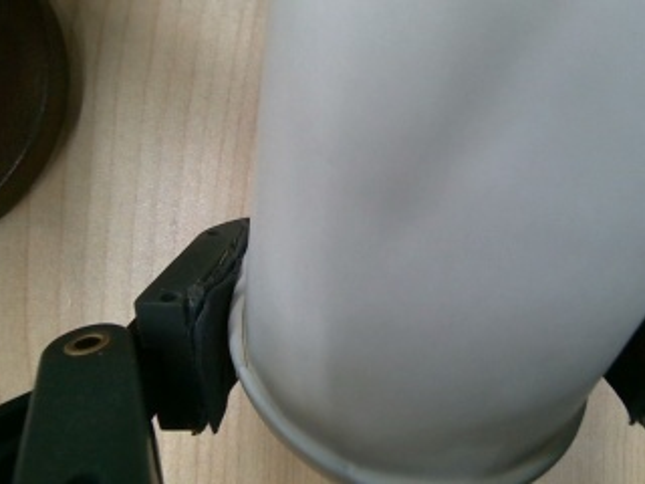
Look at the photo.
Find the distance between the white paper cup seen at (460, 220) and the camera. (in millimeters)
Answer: 40 mm.
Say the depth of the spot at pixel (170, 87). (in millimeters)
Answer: 144 mm.
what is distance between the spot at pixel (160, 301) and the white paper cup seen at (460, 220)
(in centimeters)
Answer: 4.4 cm.
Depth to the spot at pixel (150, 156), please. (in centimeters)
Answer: 14.3 cm.
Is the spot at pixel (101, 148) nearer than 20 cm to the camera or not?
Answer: Yes.
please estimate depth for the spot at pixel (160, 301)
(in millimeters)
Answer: 64 mm.
